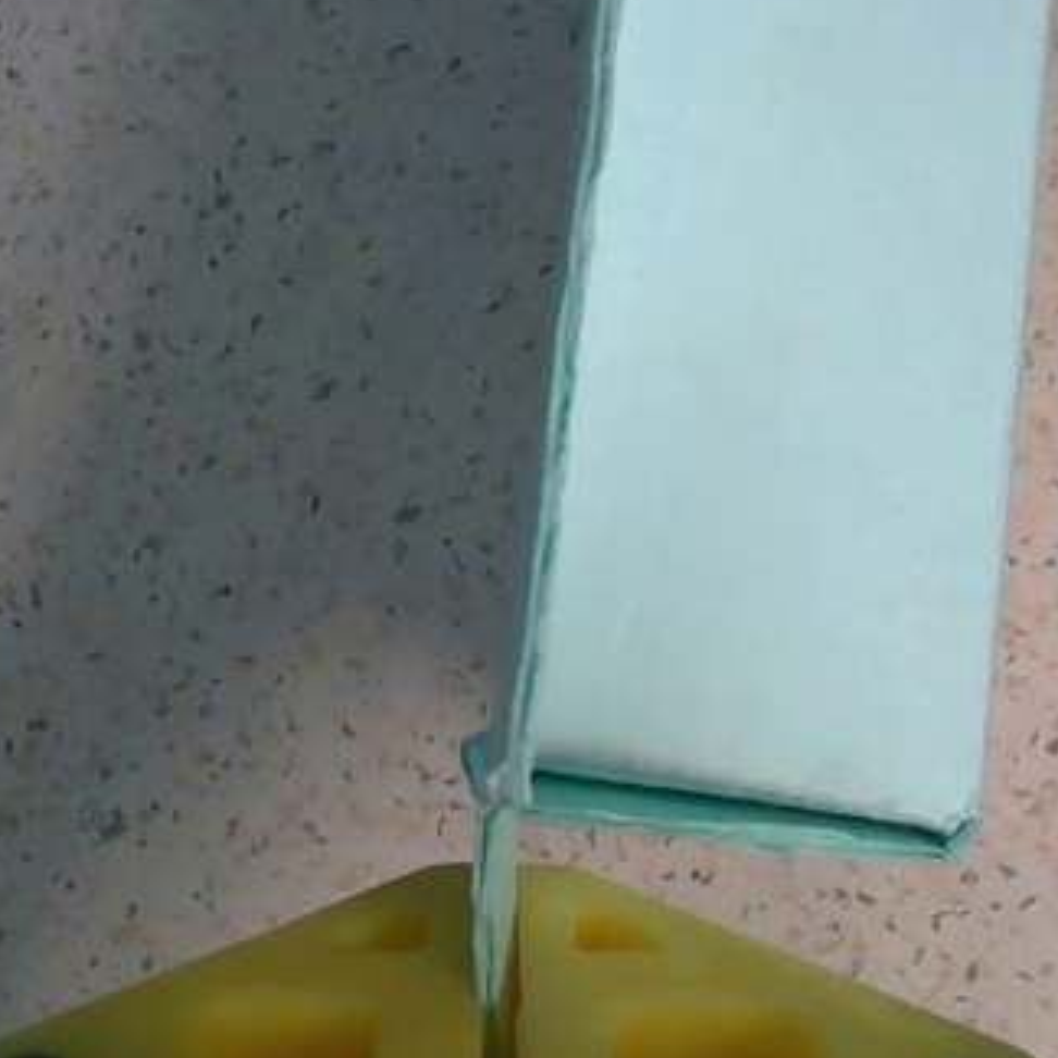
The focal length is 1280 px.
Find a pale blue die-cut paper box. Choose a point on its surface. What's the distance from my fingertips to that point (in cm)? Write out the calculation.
Where the fingertips would meet: at (503, 935), depth ≈ 9.3 cm
Pale blue die-cut paper box: at (782, 435), depth ≈ 10.5 cm
Ahead = object depth - fingertip depth = 10.5 - 9.3 = 1.2 cm
Right of the fingertips ≈ 2.3 cm
Down from the fingertips ≈ -3.7 cm
Total distance = sqrt(ahead^2 + right^2 + down^2) = sqrt(1.2^2 + 2.3^2 + (-3.7)^2) = 4.5 cm
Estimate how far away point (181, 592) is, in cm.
21.8
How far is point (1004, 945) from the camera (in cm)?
19.3
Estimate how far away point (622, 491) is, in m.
0.10
